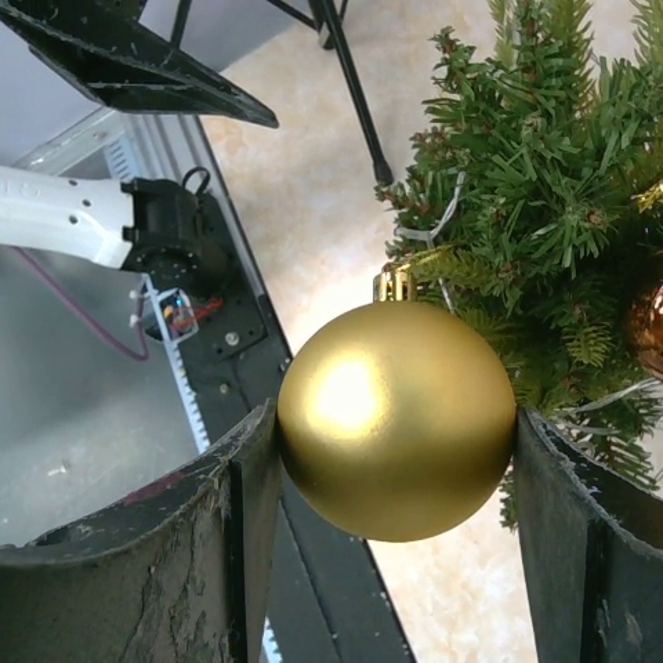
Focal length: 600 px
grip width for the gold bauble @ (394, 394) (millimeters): 51
